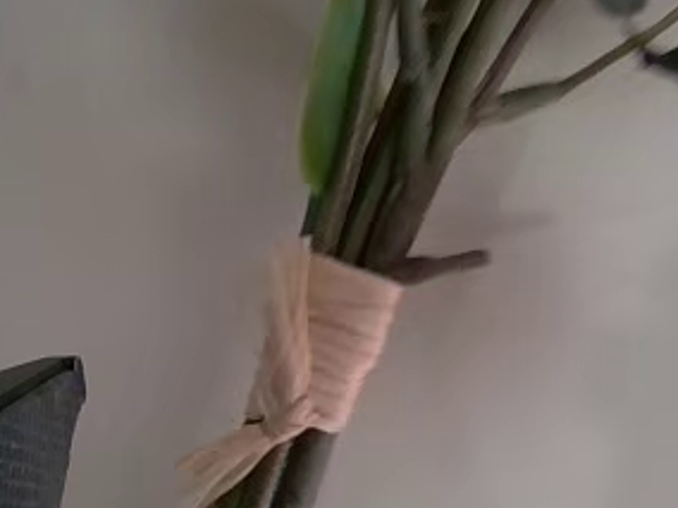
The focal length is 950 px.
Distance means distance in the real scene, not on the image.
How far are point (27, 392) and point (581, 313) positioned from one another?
87mm

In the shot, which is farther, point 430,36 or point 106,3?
point 106,3

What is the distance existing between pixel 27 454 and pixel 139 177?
70 mm

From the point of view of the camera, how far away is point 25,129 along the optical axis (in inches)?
5.99

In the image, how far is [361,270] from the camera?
118 millimetres

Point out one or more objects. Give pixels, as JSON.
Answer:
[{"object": "tan tie", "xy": [321, 342]}]

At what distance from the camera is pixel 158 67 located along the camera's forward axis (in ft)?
0.51

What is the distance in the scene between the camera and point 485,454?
0.14 meters

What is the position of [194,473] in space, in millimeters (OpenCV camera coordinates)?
(-19, 29, 123)

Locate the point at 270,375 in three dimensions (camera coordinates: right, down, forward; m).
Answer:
(-0.009, 0.016, 0.122)

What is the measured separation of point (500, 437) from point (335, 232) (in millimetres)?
45

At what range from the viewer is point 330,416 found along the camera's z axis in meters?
0.12

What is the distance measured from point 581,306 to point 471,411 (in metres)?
0.02

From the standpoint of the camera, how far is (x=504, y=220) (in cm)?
14.6

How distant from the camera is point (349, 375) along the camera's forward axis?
121 millimetres

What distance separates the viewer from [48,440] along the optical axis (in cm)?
9.3
